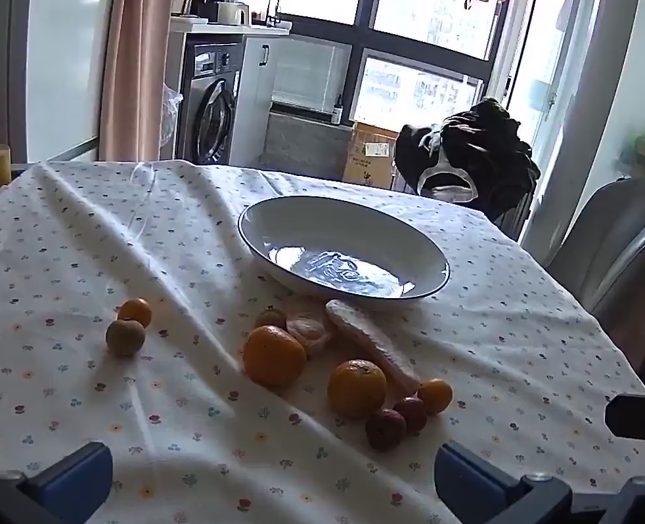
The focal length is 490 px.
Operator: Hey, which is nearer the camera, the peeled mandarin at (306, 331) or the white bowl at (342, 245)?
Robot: peeled mandarin
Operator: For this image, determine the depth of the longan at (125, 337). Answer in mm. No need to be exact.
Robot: 310
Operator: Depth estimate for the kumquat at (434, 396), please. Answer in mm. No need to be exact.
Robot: 328
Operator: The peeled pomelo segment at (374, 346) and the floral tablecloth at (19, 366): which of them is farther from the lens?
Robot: peeled pomelo segment
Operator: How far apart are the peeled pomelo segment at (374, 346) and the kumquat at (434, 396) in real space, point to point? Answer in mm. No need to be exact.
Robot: 57
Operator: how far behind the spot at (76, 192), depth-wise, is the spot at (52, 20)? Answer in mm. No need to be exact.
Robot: 384
